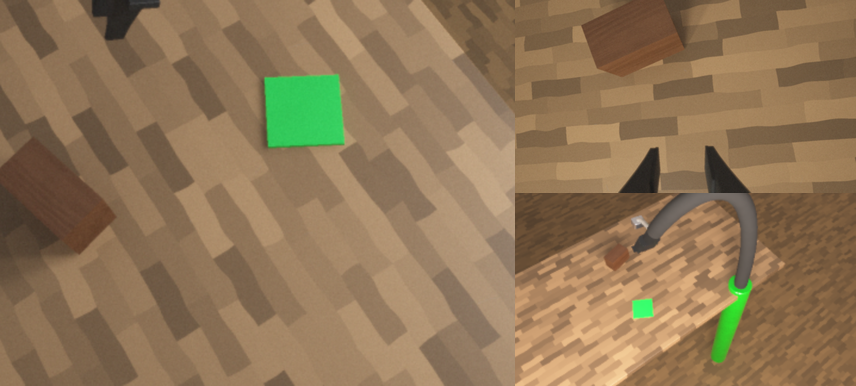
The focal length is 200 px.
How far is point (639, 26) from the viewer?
192 millimetres

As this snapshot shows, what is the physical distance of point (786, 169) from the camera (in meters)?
0.221

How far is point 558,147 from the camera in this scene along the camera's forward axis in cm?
25.6

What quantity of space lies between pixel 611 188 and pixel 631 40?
0.178 metres

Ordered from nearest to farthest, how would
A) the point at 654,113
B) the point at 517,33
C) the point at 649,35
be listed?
the point at 649,35 < the point at 654,113 < the point at 517,33

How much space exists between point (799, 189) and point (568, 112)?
289mm

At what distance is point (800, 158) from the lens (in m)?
0.220

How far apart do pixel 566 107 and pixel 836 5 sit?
34.4 cm

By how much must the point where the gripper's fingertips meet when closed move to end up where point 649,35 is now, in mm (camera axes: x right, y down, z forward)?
(-33, -88, 91)

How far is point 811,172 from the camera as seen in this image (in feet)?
0.714

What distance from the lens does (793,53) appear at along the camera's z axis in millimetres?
227

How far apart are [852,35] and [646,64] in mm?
234

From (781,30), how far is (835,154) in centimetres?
14.8

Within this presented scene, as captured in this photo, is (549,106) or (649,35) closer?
(649,35)

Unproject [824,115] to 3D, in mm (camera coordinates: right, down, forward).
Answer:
(152, 20, 219)

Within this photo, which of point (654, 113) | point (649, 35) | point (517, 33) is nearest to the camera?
point (649, 35)

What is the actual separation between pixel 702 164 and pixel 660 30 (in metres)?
0.154

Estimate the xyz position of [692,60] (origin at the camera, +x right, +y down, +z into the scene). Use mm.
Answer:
(8, -43, 241)

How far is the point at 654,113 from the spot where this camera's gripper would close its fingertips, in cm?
14.9

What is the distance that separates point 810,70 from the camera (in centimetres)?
22.4

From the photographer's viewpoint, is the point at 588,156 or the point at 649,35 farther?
the point at 588,156

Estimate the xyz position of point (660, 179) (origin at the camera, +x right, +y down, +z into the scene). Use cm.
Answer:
(-2.9, 9.9, 23.8)

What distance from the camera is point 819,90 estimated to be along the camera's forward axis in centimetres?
22.1

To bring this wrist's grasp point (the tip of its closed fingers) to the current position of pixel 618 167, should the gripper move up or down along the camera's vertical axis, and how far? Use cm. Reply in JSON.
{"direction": "down", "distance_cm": 5.6}

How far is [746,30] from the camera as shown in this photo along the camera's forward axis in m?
0.235
